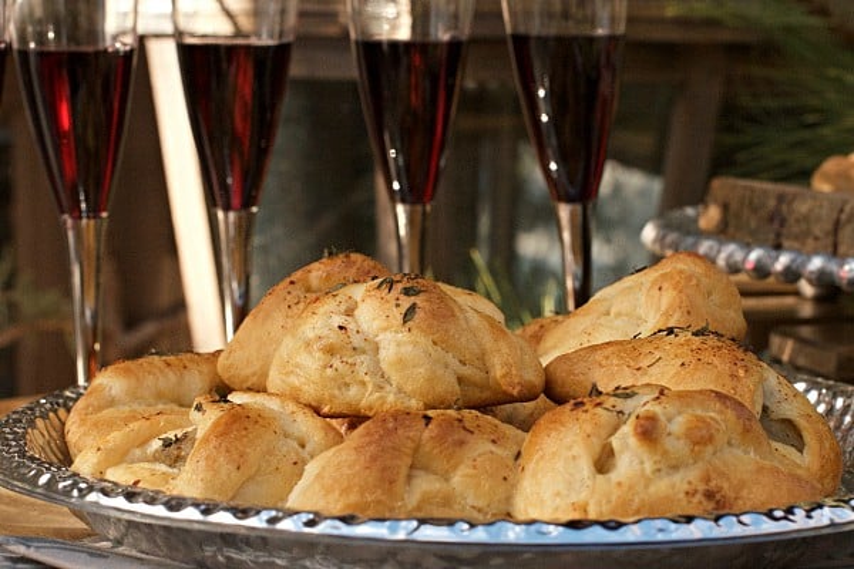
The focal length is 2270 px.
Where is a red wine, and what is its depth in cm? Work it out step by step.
Pixel: (234, 114)
Edge pixels: (234, 43), (235, 209)
Size in the image = sqrt((235 - 234)^2 + (209 - 43)^2) = 166 px
Real size: about 7.5 cm
Depth = focal length * real size / size in the image = 2270 * 7.5 / 166 = 102.6 cm
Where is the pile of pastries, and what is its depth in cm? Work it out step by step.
Pixel: (464, 407)
Edge pixels: (71, 413), (812, 407)
Size in the image = sqrt((812 - 71)^2 + (413 - 407)^2) = 741 px
Real size: about 26.2 cm
Depth = focal length * real size / size in the image = 2270 * 26.2 / 741 = 80.3 cm
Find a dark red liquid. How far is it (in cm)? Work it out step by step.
Pixel: (78, 120)
Edge pixels: (73, 50), (86, 216)
Size in the image = sqrt((86 - 73)^2 + (216 - 50)^2) = 167 px
Real size: about 7.4 cm
Depth = focal length * real size / size in the image = 2270 * 7.4 / 167 = 100.6 cm
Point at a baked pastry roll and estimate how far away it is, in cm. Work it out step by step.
Pixel: (655, 460)
Edge pixels: (521, 460), (820, 482)
Size in the image = sqrt((820 - 521)^2 + (482 - 460)^2) = 300 px
Real size: about 9.9 cm
Depth = focal length * real size / size in the image = 2270 * 9.9 / 300 = 74.9 cm
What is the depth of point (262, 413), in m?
0.791
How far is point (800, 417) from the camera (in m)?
0.798
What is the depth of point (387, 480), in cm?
74.9
